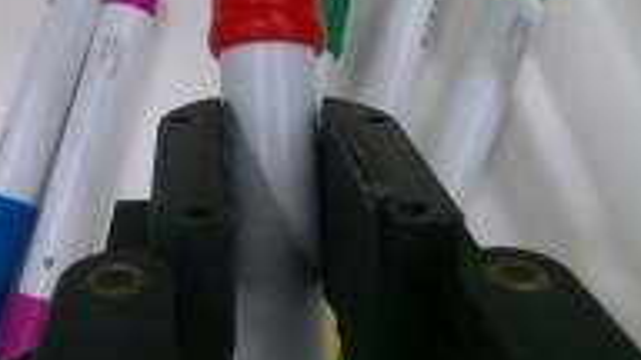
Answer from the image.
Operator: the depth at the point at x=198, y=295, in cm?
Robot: roughly 7.7cm
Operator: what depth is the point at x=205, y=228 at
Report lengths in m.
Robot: roughly 0.076m
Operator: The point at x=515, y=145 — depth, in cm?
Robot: roughly 21.8cm
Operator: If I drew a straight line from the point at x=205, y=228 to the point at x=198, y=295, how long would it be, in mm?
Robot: roughly 7mm
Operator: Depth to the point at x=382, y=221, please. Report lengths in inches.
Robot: roughly 3.0in
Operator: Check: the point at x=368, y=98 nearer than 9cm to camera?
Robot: no
